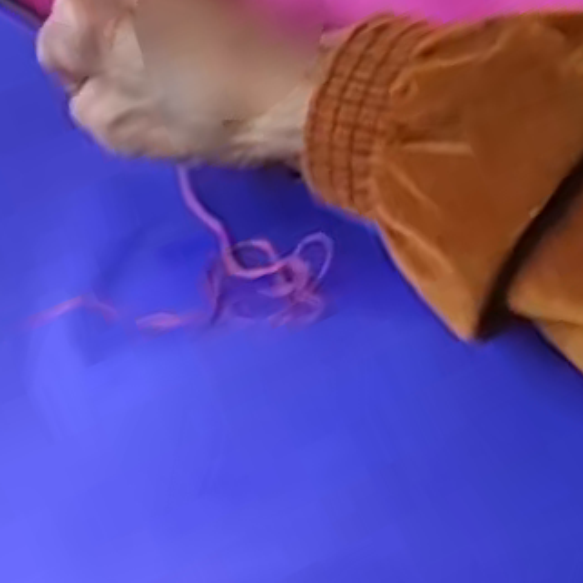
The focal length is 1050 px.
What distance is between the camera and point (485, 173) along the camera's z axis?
0.902ft

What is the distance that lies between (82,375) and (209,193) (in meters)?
0.086

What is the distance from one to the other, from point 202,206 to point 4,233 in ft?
0.237

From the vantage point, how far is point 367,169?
0.306m

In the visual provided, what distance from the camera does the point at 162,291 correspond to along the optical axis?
1.209 ft

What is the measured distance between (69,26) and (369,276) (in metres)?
0.125

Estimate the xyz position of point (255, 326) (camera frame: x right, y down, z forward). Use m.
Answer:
(-0.012, 0.012, 0.354)

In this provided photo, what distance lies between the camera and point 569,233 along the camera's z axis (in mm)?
271

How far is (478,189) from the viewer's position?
276mm

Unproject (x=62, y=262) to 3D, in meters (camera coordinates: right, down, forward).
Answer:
(-0.081, -0.010, 0.376)

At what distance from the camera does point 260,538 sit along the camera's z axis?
32.1cm

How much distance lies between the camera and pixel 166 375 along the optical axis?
35.3cm

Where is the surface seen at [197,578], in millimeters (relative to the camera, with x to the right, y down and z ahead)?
(-29, 89, 320)

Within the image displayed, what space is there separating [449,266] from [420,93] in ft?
0.159

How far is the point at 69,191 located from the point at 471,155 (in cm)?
16.7

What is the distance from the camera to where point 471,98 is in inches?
11.04

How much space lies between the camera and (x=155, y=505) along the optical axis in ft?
1.099
